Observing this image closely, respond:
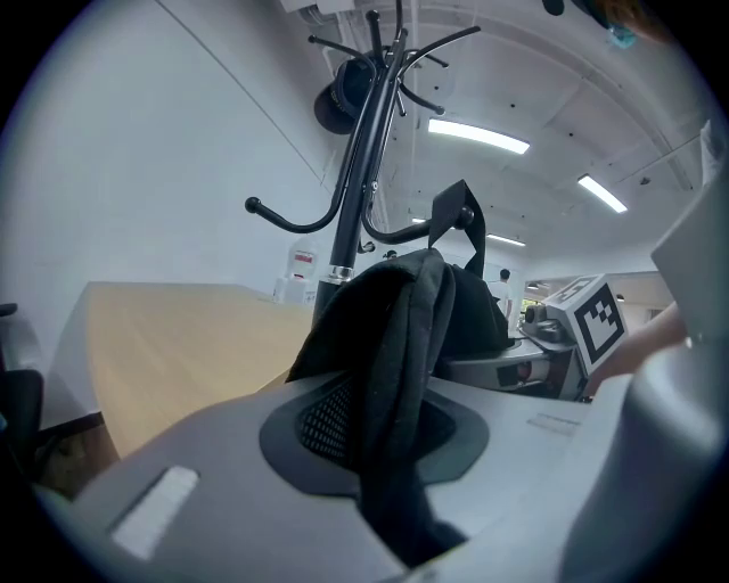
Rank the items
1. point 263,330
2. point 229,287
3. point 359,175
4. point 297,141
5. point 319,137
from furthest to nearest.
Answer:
1. point 319,137
2. point 297,141
3. point 229,287
4. point 263,330
5. point 359,175

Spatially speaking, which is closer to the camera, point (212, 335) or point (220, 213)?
point (212, 335)

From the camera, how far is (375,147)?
0.650 feet

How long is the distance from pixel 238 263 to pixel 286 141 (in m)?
1.177

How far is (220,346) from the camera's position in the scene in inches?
13.11

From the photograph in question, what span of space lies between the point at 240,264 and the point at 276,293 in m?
0.576

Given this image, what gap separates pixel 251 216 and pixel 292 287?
809mm

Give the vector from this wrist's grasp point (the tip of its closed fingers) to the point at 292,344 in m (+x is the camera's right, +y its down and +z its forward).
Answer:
(-0.231, 0.113, 0.365)

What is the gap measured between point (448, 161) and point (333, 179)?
242.6 centimetres

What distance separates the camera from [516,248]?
15.623ft

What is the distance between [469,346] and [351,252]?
0.167 m

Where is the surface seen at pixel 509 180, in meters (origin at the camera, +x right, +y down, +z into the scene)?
(3.051, -2.323, 2.665)

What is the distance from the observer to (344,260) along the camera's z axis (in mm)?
210

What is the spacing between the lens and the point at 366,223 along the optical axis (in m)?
0.194

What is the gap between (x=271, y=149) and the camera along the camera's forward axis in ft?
3.556

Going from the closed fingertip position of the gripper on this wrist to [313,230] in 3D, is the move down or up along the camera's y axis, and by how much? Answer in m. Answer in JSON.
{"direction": "up", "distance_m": 0.129}

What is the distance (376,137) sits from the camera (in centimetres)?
19.8

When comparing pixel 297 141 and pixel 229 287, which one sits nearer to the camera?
pixel 229 287

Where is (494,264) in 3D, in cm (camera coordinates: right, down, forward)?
(429.2, -81.0, 495.7)

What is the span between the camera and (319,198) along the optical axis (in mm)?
2024

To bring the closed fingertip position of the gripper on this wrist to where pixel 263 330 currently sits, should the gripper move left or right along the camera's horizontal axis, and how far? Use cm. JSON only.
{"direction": "left", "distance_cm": 34.9}

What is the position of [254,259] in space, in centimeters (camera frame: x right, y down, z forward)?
(-94.9, -25.2, 128.9)

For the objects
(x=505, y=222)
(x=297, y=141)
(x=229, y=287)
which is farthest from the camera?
(x=505, y=222)

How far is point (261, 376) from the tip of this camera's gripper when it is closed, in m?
0.309

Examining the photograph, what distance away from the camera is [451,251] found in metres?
5.097

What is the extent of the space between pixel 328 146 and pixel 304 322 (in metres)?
2.293

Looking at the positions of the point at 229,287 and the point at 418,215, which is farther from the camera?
the point at 418,215
